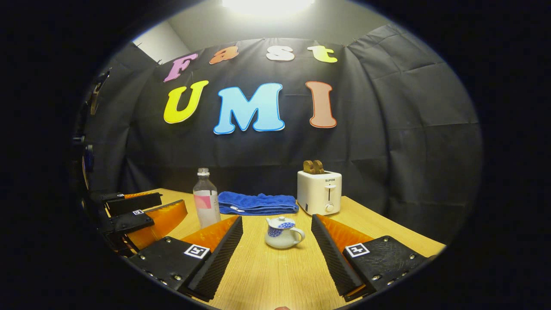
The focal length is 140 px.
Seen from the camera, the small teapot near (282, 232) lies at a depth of 24.8 cm.
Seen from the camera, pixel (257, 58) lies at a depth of 68.9 cm.
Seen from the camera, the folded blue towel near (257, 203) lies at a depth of 49.8 cm.
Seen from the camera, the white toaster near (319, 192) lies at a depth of 41.5 cm.
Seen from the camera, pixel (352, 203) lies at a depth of 50.4 cm.
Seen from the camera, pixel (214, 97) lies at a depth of 63.7 cm.
